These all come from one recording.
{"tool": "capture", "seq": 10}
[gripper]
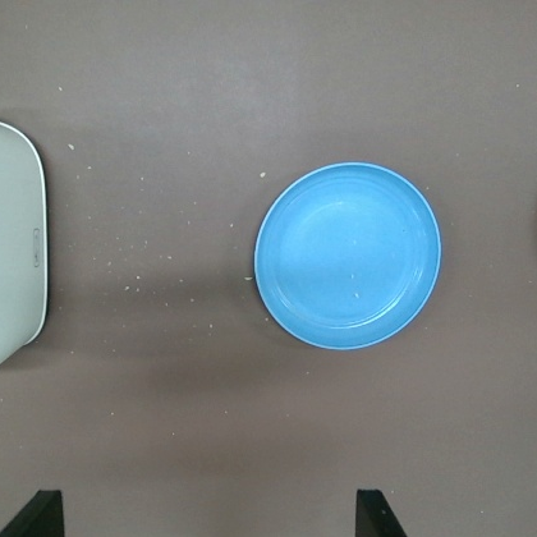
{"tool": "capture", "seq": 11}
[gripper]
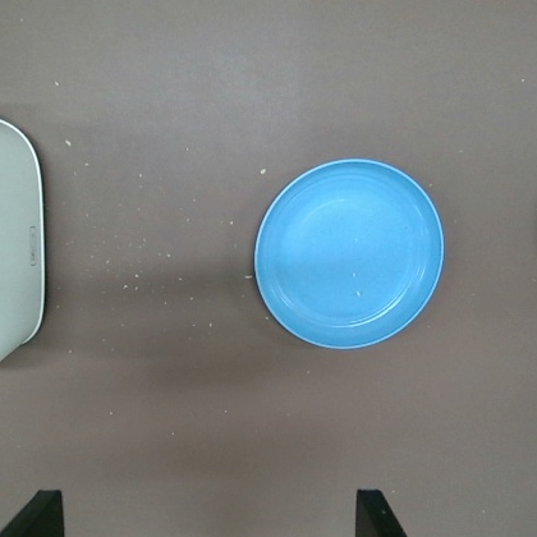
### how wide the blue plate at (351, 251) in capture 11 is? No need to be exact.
approx. 0.20 meters

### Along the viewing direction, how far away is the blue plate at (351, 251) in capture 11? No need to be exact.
approx. 0.53 meters

